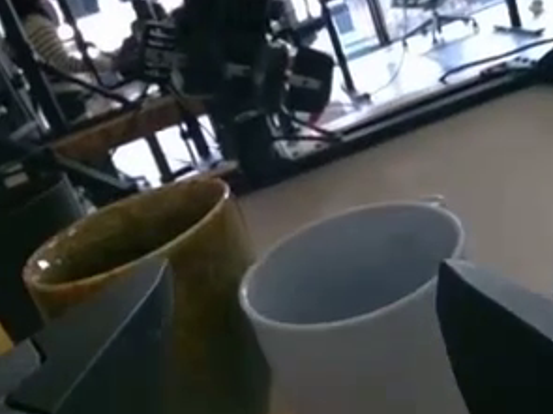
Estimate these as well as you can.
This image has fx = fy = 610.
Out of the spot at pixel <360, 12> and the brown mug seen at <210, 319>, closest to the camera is the brown mug seen at <210, 319>.
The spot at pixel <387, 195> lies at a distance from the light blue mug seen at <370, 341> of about 452 mm.
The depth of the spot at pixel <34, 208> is 328 mm.
